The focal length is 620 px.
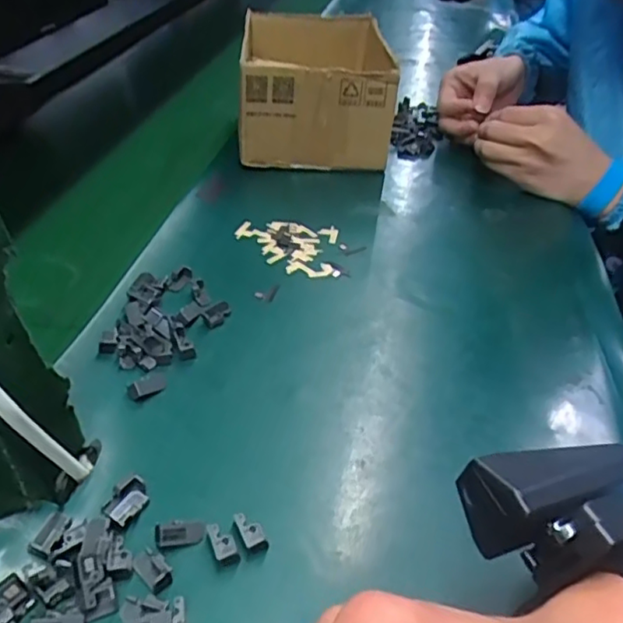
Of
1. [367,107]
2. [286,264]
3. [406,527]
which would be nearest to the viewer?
[406,527]

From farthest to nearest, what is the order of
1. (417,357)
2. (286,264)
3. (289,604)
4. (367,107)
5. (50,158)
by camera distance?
(50,158), (367,107), (286,264), (417,357), (289,604)

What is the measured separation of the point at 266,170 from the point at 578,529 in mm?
482

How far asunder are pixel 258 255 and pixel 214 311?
8.7 centimetres

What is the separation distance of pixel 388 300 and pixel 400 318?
0.022 m

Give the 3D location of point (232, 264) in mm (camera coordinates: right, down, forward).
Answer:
(-62, -37, 484)

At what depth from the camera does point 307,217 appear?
1.810ft

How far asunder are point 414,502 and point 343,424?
2.43 inches

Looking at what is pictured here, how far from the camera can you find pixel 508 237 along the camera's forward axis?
53.4 cm

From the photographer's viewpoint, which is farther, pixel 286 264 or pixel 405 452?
pixel 286 264

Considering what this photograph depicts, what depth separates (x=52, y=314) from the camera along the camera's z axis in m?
0.452

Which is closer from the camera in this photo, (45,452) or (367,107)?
(45,452)

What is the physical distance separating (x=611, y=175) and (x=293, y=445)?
0.408 metres

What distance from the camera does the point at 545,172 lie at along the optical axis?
56.6cm

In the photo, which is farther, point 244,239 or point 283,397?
point 244,239

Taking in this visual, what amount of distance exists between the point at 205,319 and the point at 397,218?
218 mm

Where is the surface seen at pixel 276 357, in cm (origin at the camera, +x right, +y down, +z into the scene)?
(-2.3, 3.0, 40.0)

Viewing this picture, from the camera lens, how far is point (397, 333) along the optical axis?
427 mm

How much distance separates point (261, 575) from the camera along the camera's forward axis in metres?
0.283

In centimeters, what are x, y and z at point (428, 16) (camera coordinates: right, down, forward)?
(25.6, -64.4, 134.8)

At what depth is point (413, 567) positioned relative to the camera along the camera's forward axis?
0.296m

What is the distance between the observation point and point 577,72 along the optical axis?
2.255 feet

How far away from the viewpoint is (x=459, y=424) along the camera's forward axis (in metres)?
0.358
